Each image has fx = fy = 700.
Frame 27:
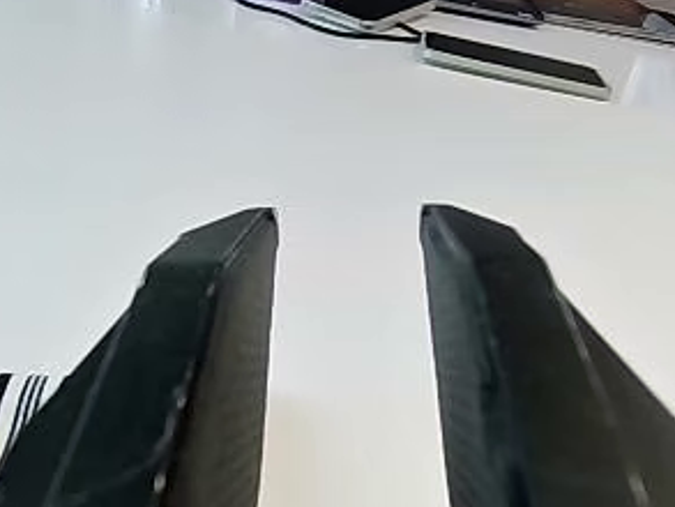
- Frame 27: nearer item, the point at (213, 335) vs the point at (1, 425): The point at (213, 335).
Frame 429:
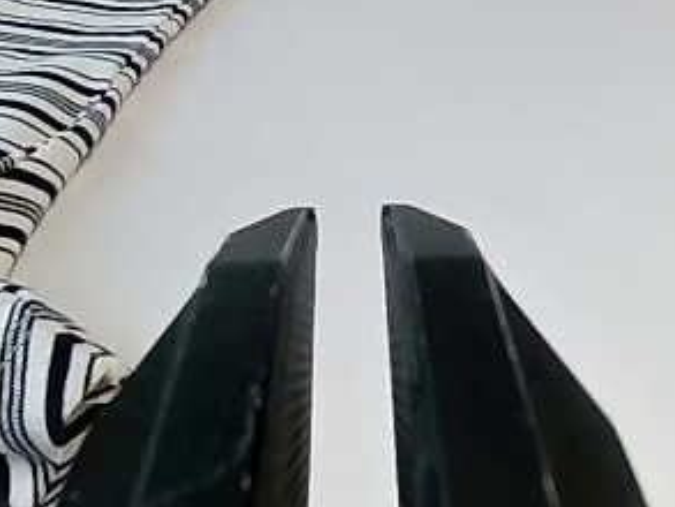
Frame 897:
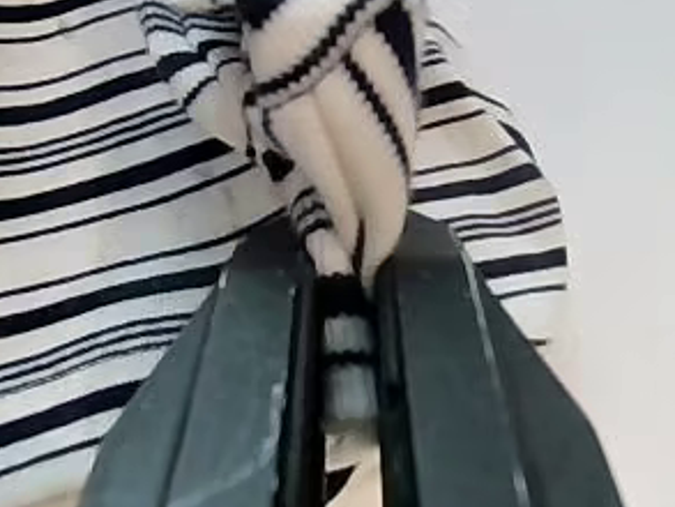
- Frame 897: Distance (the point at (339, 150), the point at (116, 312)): 5.7 centimetres.
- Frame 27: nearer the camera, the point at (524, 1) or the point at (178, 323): The point at (178, 323).
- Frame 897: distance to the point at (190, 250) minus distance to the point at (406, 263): 4.4 centimetres.
